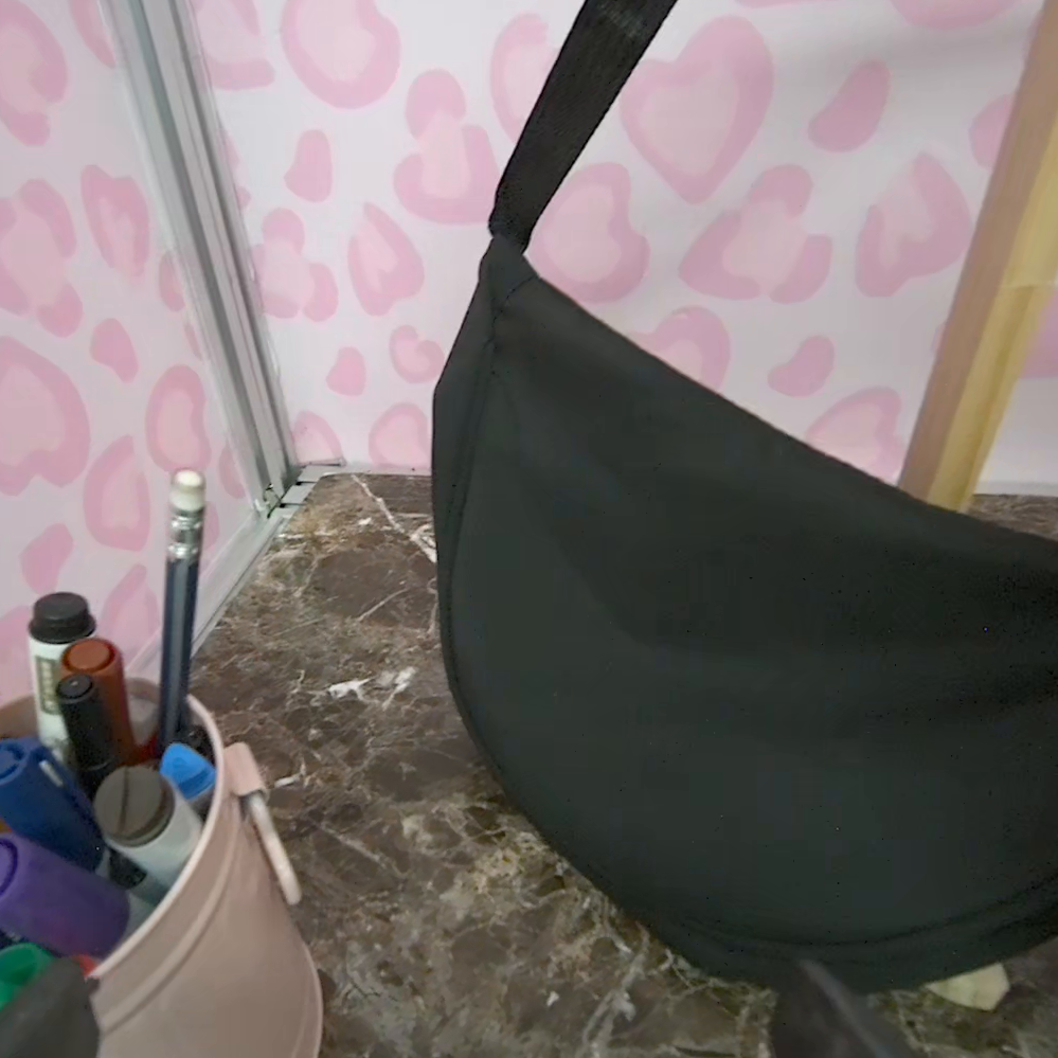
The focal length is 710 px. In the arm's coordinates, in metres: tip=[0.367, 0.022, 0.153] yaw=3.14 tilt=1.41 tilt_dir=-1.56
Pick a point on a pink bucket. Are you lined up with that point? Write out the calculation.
Pink bucket: pixel (209, 1006)
Going straight down, the gripper lands: below the picture
Gap right in the picture ≈ -0.059 m
Gap up in the picture ≈ 0.034 m
Picture right, in the arm's axes = (cos(yaw), sin(yaw)) = (cos(3.14), sin(3.14)) = (-1.000, 0.002)
Picture up, in the arm's axes = (-sin(yaw), cos(yaw)) = (-0.002, -1.000)
Move = gap right × picture right + gap up × picture up = -0.059 × (-1.000, 0.002) + 0.034 × (-0.002, -1.000) = (0.059, -0.034) m
Goal = tip + move = (0.367, 0.022) + (0.059, -0.034) = (0.426, -0.012) m
Distance to move = √(0.059² + (-0.034)²) = 0.068 m
Lined up (within 0.02 m)? 0.068 ≥ 0.02, so no
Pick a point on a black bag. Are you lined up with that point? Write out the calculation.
Black bag: pixel (872, 729)
Going straight down, the gripper lands: below the picture
Gap right in the picture ≈ 0.124 m
Gap up in the picture ≈ 0.099 m
Picture right, in the arm's axes = (cos(yaw), sin(yaw)) = (cos(3.14), sin(3.14)) = (-1.000, 0.002)
Picture up, in the arm's axes = (-sin(yaw), cos(yaw)) = (-0.002, -1.000)
Move = gap right × picture right + gap up × picture up = 0.124 × (-1.000, 0.002) + 0.099 × (-0.002, -1.000) = (-0.124, -0.099) m
Goal = tip + move = (0.367, 0.022) + (-0.124, -0.099) = (0.243, -0.077) m
Distance to move = √((-0.124)² + (-0.099)²) = 0.159 m
Lined up (within 0.02 m)? 0.159 ≥ 0.02, so no
